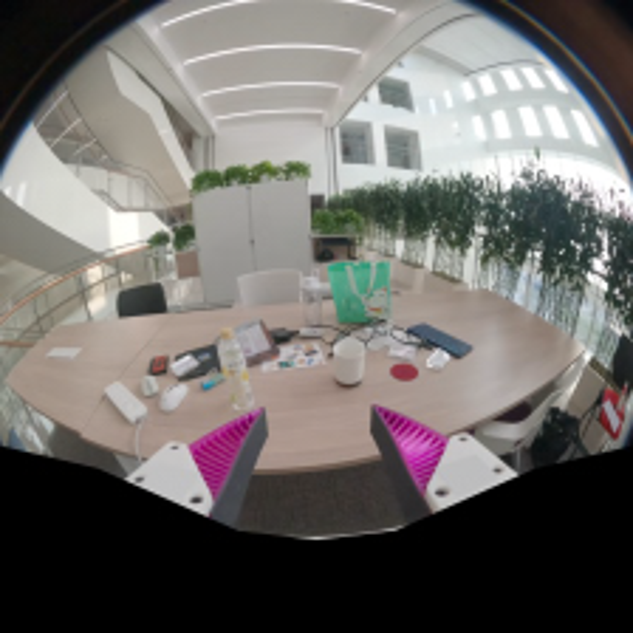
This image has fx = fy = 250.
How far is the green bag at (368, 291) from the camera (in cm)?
105.7
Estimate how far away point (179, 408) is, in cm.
58.6
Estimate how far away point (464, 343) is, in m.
0.829
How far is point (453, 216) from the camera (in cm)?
273.6
